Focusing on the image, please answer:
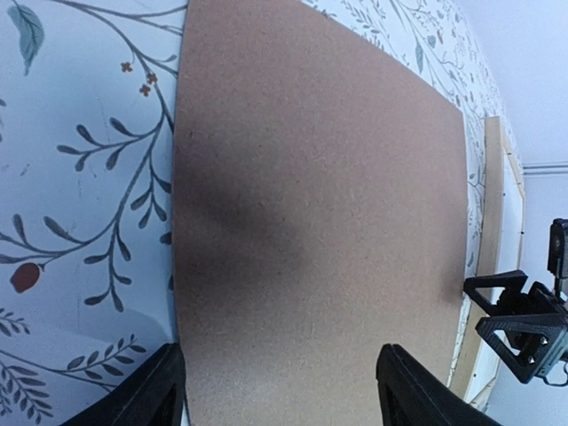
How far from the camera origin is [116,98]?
8.4 cm

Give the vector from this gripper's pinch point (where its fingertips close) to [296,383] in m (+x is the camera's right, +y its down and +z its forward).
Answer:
(0.007, 0.033, 0.036)

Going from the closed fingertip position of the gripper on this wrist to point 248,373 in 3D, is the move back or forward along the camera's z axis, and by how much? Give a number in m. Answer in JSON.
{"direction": "forward", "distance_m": 0.019}

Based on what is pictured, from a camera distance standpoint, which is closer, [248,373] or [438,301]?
[248,373]

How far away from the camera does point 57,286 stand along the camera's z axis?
0.073 meters

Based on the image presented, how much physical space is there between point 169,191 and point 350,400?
15.8cm

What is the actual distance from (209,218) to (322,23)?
0.122 metres

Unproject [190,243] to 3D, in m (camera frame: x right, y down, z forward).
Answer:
(-0.031, 0.012, 0.101)

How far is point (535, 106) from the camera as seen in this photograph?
50.4 cm

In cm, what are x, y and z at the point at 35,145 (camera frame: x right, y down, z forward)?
(-7.4, -1.9, 6.8)

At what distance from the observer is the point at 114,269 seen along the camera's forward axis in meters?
0.085

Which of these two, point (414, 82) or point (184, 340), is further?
point (414, 82)

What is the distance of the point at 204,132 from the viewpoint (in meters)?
0.104

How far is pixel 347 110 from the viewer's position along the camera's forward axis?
0.503 feet

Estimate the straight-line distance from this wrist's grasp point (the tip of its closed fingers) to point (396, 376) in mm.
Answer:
38

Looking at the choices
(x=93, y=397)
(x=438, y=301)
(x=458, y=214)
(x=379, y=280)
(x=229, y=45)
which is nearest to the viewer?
(x=93, y=397)

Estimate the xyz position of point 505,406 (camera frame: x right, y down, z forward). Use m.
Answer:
(0.646, 0.568, 0.575)

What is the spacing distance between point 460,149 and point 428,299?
0.522ft

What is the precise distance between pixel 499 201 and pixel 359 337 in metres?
0.307

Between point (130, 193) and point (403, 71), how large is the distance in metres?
0.202

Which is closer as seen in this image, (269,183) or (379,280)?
(269,183)

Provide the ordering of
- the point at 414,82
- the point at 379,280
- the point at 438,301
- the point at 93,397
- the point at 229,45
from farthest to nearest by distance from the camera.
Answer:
the point at 438,301 → the point at 414,82 → the point at 379,280 → the point at 229,45 → the point at 93,397

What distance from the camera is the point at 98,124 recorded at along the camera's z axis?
0.081 metres

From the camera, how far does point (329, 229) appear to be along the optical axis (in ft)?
0.467

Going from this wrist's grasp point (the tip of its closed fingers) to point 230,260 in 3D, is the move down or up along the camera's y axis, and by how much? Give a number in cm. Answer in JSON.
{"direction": "up", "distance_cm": 3.3}

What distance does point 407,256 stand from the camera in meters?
0.193

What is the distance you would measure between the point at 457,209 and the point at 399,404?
9.43 inches
